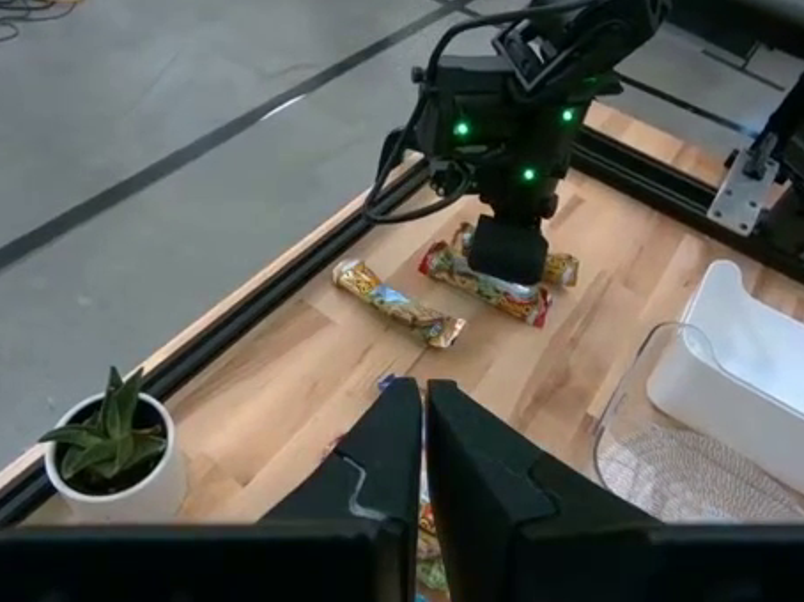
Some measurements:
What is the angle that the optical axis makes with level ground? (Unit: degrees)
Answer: 50°
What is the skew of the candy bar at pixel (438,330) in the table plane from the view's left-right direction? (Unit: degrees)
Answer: 34°
